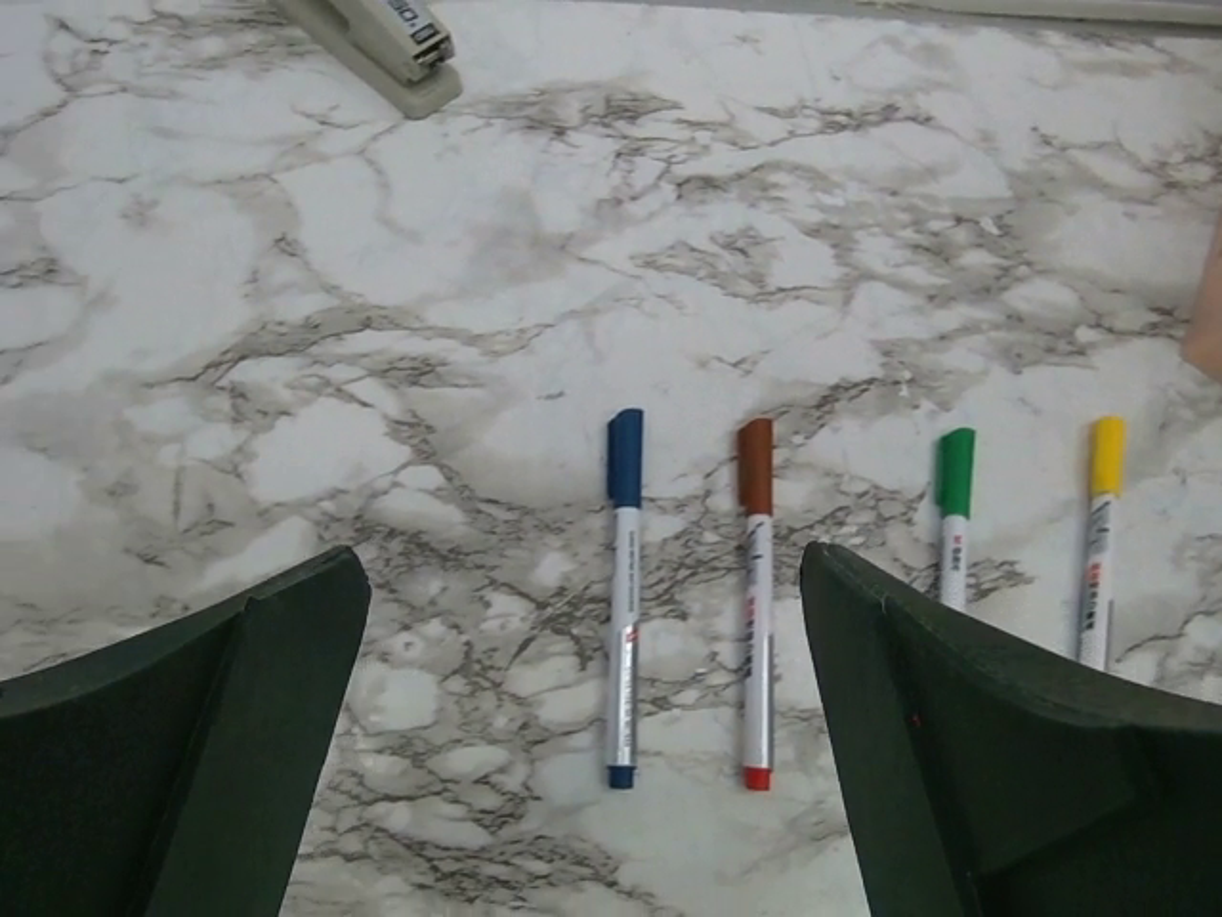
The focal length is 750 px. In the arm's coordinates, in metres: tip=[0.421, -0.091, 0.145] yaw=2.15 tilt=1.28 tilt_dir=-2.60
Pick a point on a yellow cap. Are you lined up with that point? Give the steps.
Yellow cap: at (1110, 428)
Going straight down, the gripper lands at: (545, 661)
Offset right in the image ≈ 0.251 m
Offset up in the image ≈ 0.104 m
Image right, in the arm's axes = (cos(yaw), sin(yaw)) = (cos(2.15), sin(2.15)) = (-0.547, 0.837)
Image up, in the arm's axes = (-sin(yaw), cos(yaw)) = (-0.837, -0.547)
Move = offset right · image right + offset up · image up = 0.251 · (-0.547, 0.837) + 0.104 · (-0.837, -0.547) = (-0.224, 0.153) m
Target = tip + move = (0.421, -0.091) + (-0.224, 0.153) = (0.197, 0.062) m
Length of the move = √((-0.224)² + 0.153²) = 0.271 m
Lined up (within 0.02 m)? 0.271 ≥ 0.02, so no
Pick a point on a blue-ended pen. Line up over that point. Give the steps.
Blue-ended pen: at (625, 430)
Going straight down, the gripper lands at: (545, 661)
Offset right in the image ≈ 0.028 m
Offset up in the image ≈ 0.087 m
Image right, in the arm's axes = (cos(yaw), sin(yaw)) = (cos(2.15), sin(2.15)) = (-0.547, 0.837)
Image up, in the arm's axes = (-sin(yaw), cos(yaw)) = (-0.837, -0.547)
Move = offset right · image right + offset up · image up = 0.028 · (-0.547, 0.837) + 0.087 · (-0.837, -0.547) = (-0.088, -0.024) m
Target = tip + move = (0.421, -0.091) + (-0.088, -0.024) = (0.333, -0.115) m
Length of the move = √((-0.088)² + (-0.024)²) = 0.091 m
Lined up before moving (within 0.02 m)? 0.091 ≥ 0.02, so no
